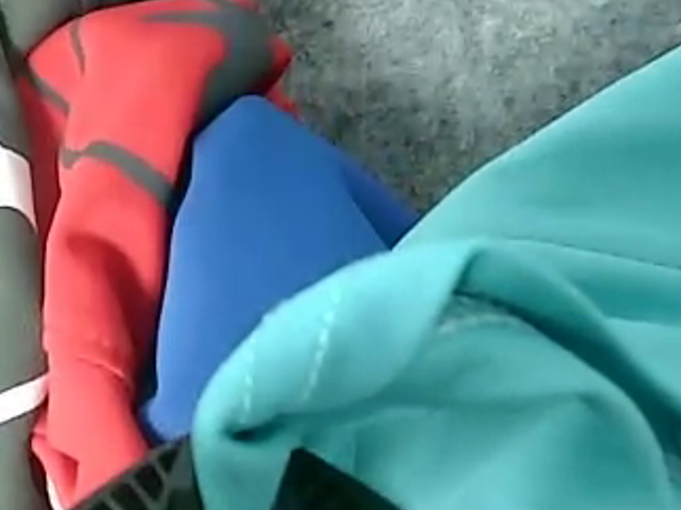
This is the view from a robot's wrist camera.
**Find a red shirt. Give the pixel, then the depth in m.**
(114, 213), 0.161m

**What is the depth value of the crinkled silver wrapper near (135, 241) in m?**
I can't see the crinkled silver wrapper here.

